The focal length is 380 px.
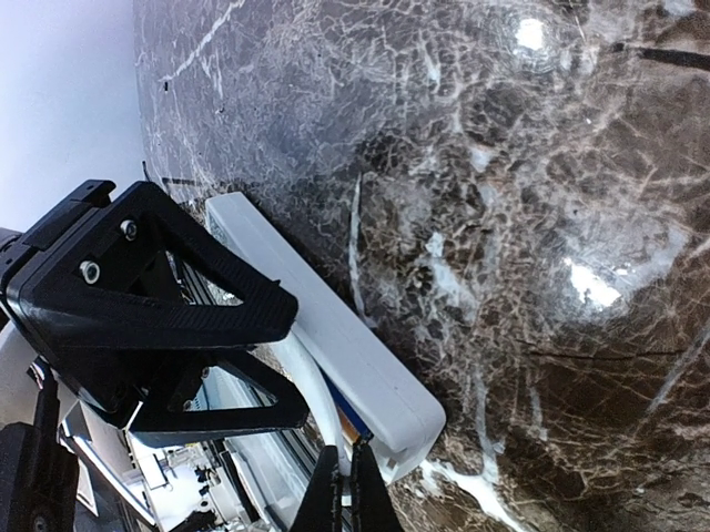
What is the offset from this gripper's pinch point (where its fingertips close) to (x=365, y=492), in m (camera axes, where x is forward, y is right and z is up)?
(-0.025, 0.004, 0.005)

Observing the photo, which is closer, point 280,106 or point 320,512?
point 320,512

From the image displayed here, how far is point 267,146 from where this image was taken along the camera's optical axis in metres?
0.148

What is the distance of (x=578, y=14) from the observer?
4.3 centimetres

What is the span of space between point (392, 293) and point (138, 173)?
698 mm

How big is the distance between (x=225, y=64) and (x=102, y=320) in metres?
0.139

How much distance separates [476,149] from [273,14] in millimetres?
98

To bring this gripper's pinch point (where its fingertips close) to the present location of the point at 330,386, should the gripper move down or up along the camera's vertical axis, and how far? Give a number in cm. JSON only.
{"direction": "up", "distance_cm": 1.8}

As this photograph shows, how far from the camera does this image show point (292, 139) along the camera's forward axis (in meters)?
0.130

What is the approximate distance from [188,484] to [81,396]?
11.908ft

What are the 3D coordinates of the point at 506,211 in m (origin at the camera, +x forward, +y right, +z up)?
(0.068, 0.031, 0.011)

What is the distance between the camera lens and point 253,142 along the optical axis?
0.160 m

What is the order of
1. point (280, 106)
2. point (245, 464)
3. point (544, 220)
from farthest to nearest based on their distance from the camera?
1. point (245, 464)
2. point (280, 106)
3. point (544, 220)

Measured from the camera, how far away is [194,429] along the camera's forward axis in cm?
13.6

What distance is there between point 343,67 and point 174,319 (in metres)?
0.083

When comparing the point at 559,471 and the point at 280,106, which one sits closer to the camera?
the point at 559,471

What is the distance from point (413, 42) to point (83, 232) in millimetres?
109

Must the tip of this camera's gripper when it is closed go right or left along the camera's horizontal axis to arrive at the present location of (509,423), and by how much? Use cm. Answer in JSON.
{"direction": "right", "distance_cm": 3.9}

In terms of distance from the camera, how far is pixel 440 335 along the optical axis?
0.094m

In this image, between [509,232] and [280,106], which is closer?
[509,232]

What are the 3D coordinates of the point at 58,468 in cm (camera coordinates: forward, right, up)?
(9.0, -9.7, -6.8)

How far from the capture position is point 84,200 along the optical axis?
0.119 meters

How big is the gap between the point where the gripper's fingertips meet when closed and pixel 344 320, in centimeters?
4.3

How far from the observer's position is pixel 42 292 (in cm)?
8.4

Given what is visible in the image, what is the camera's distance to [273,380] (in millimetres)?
154

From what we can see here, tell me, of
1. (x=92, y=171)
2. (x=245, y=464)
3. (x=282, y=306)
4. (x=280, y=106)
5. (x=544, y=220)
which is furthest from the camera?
(x=92, y=171)

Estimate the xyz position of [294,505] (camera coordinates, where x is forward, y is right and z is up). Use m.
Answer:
(0.344, -0.053, -0.251)
